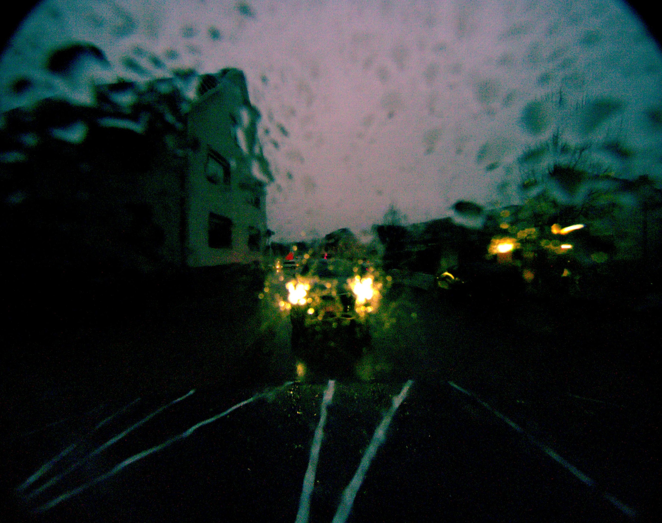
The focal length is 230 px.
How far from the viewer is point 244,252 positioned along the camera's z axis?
12.7m

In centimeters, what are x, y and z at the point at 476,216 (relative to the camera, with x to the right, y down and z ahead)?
(2415, -788, 3898)

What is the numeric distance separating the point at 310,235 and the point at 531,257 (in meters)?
37.3

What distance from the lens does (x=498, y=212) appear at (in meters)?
44.0

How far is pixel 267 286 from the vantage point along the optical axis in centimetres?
1533

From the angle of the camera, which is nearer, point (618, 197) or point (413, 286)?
point (413, 286)

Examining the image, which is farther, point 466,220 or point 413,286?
point 466,220

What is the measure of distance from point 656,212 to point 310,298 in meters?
30.3

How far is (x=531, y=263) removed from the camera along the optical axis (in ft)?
45.5

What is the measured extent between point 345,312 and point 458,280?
23.6 feet

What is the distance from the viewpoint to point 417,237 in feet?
173

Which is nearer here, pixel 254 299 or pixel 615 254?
pixel 254 299

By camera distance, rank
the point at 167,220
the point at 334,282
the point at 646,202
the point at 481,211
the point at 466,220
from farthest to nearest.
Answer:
1. the point at 466,220
2. the point at 481,211
3. the point at 646,202
4. the point at 167,220
5. the point at 334,282

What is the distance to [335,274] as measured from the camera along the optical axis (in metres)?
8.04

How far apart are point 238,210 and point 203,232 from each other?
338 cm

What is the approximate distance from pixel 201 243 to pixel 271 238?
6890 mm

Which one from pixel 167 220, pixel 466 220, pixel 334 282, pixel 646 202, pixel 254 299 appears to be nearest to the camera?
pixel 334 282

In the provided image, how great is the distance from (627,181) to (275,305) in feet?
114

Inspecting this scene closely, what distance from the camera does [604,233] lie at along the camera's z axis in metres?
19.7

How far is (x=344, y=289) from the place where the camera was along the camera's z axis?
5.04 meters

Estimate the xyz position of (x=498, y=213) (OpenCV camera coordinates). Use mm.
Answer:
(31449, -9478, 44009)

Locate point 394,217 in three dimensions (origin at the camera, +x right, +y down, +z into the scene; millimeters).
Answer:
(5535, -4151, 20551)

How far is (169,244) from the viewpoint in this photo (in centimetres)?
836
